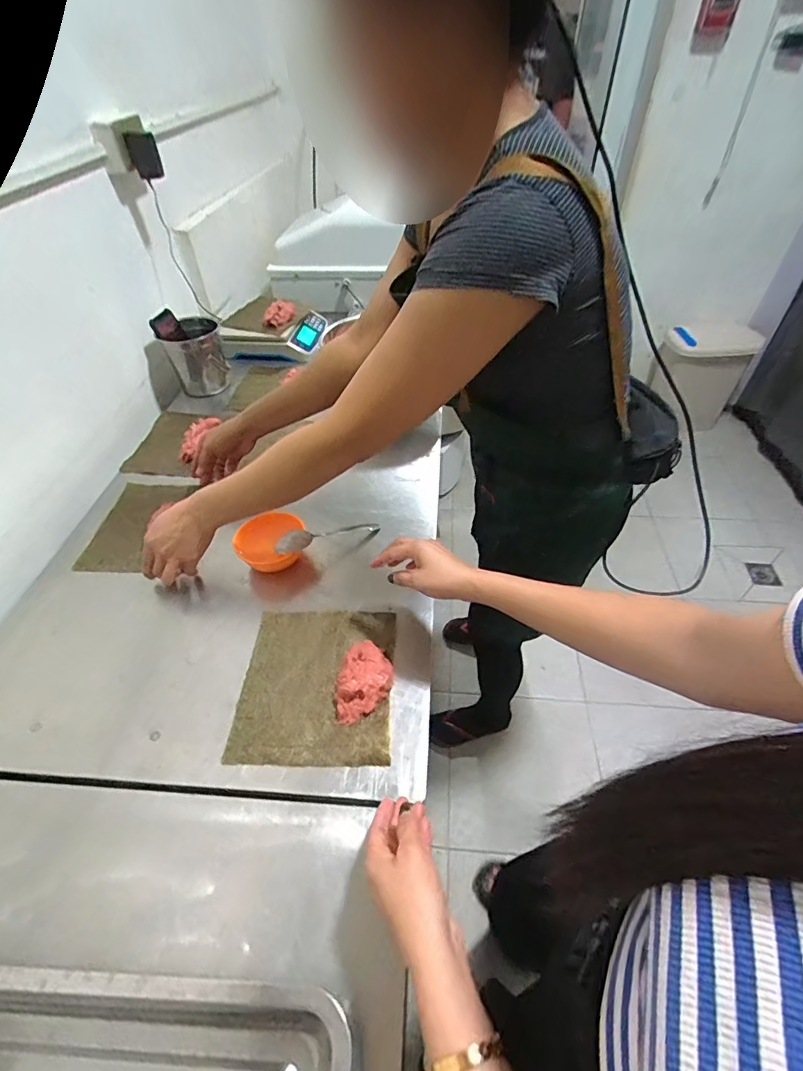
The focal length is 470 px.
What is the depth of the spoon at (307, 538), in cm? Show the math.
Edges: (275, 545), (380, 528)
Actual span parallel to the image plane: about 16.6 cm
Apparent span = sqrt((380 - 275)^2 + (545 - 528)^2) = 106 px
Depth = focal length * actual span / apparent span = 470 * 16.6 / 106 = 73.6 cm
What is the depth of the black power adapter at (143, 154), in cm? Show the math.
Edges: (133, 131), (149, 183)
Actual span parallel to the image plane: about 10.7 cm
Apparent span = sqrt((149 - 133)^2 + (183 - 131)^2) = 54 px
Depth = focal length * actual span / apparent span = 470 * 10.7 / 54 = 93.1 cm
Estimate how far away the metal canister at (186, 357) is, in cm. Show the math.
Edges: (165, 309), (212, 396)
Actual span parallel to the image plane: about 22.4 cm
Apparent span = sqrt((212 - 165)^2 + (396 - 309)^2) = 99 px
Depth = focal length * actual span / apparent span = 470 * 22.4 / 99 = 106.3 cm
